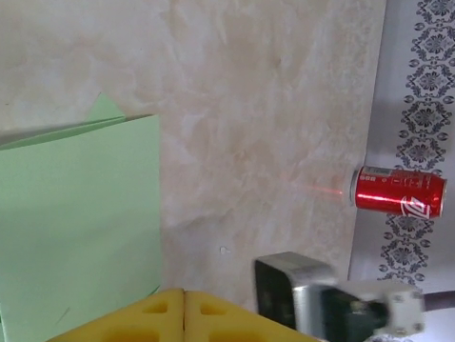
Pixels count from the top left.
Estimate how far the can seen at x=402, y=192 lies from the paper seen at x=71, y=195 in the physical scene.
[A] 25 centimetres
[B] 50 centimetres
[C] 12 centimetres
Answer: B
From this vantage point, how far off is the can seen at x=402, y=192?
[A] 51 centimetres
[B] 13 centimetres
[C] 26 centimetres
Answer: A
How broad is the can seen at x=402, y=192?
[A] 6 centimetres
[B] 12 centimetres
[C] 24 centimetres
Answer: A
